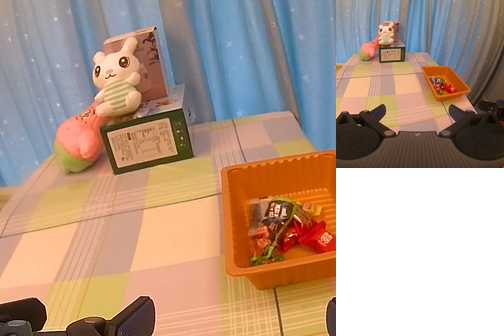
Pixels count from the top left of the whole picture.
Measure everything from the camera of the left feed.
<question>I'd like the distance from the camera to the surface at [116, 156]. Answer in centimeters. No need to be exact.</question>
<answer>Around 83 centimeters.</answer>
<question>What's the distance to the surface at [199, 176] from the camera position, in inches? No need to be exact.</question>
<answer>29 inches or so.</answer>
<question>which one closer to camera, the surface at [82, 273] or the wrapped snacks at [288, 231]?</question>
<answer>The wrapped snacks at [288, 231], it seems.</answer>
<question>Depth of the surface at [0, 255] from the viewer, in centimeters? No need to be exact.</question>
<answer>67 centimeters.</answer>
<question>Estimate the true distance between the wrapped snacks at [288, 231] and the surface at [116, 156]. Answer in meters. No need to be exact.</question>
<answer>About 0.48 meters.</answer>
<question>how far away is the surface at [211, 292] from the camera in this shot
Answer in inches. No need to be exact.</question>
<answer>About 18 inches.</answer>
